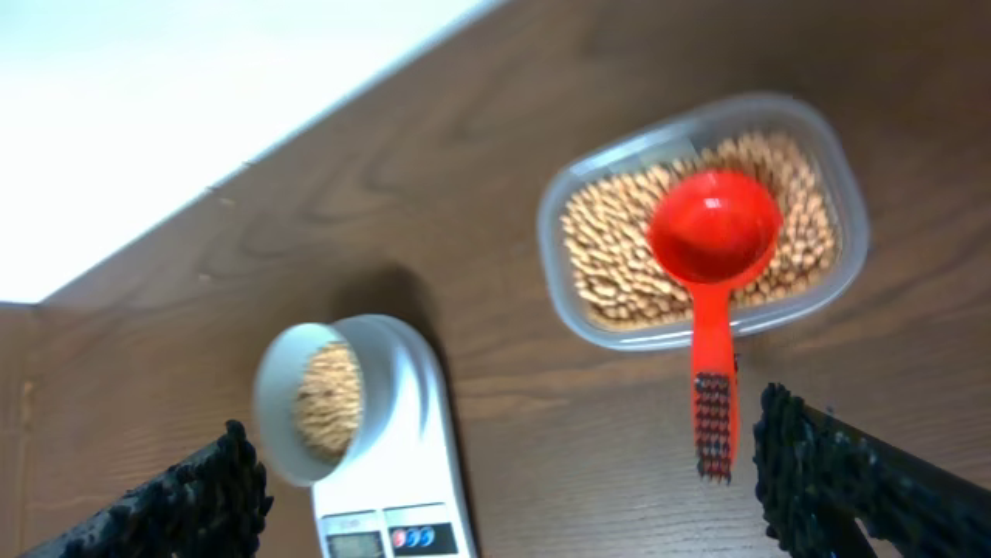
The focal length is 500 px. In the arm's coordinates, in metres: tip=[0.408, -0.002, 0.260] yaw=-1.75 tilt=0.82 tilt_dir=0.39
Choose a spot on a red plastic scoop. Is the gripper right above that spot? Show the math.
Red plastic scoop: at (717, 217)
Spot straight below the gripper: (700, 417)
Error right in the picture ≈ 0.027 m
Error up in the picture ≈ 0.109 m
Picture right, in the arm's axes = (cos(yaw), sin(yaw)) = (cos(-1.75), sin(-1.75)) = (-0.178, -0.984)
Picture up, in the arm's axes = (-sin(yaw), cos(yaw)) = (0.984, -0.178)
Move = error right · picture right + error up · picture up = 0.027 · (-0.178, -0.984) + 0.109 · (0.984, -0.178) = (0.102, -0.046) m
New position = tip + move = (0.408, -0.002) + (0.102, -0.046) = (0.510, -0.048) m
Distance to move = √(0.102² + (-0.046)²) = 0.112 m
Lined up (within 0.02 m)? 0.112 ≥ 0.02, so no
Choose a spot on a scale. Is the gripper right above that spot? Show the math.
Scale: at (390, 510)
Spot straight below the gripper: (700, 417)
Error right in the picture ≈ -0.238 m
Error up in the picture ≈ -0.077 m
Picture right, in the arm's axes = (cos(yaw), sin(yaw)) = (cos(-1.75), sin(-1.75)) = (-0.178, -0.984)
Picture up, in the arm's axes = (-sin(yaw), cos(yaw)) = (0.984, -0.178)
Move = error right · picture right + error up · picture up = -0.238 · (-0.178, -0.984) + (-0.077) · (0.984, -0.178) = (-0.033, 0.248) m
New position = tip + move = (0.408, -0.002) + (-0.033, 0.248) = (0.375, 0.246) m
Distance to move = √((-0.033)² + 0.248²) = 0.250 m
Lined up (within 0.02 m)? 0.250 ≥ 0.02, so no
